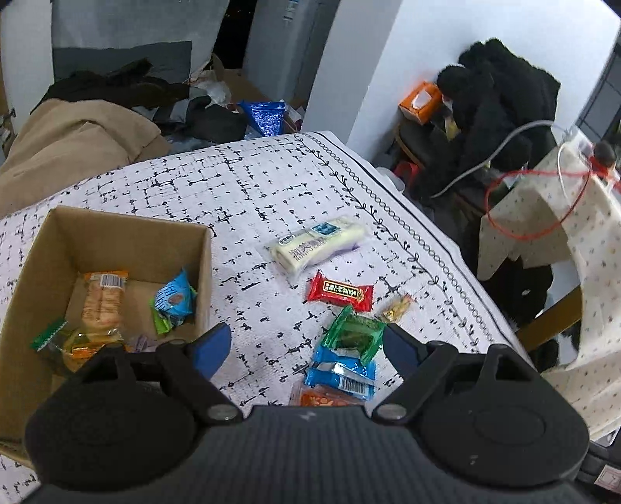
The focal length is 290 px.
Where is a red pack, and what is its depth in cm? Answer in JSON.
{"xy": [339, 293], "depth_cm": 30.5}
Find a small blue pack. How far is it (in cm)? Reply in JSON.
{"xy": [174, 299], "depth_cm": 23.6}
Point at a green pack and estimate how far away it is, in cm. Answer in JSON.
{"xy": [355, 335], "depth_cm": 25.9}
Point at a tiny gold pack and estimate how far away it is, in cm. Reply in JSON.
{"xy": [396, 308], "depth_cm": 31.0}
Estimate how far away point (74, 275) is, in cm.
22.9
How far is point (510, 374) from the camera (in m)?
0.072
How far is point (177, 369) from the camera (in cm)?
7.5
